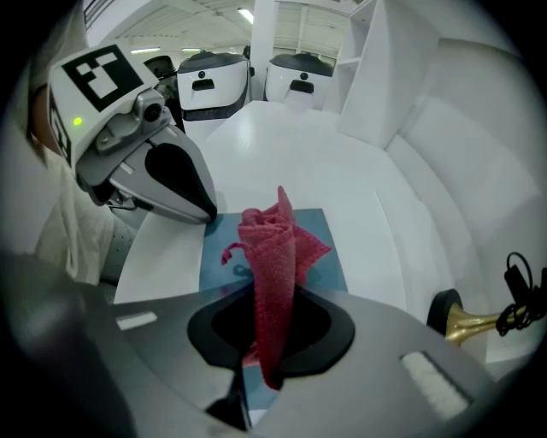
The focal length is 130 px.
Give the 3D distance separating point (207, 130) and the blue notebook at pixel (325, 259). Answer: Around 1157mm.
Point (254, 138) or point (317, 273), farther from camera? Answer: Point (254, 138).
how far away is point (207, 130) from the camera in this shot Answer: Around 826mm.
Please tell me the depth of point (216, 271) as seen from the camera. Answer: Around 115mm.
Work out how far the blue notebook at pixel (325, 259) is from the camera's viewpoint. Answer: Around 134mm.
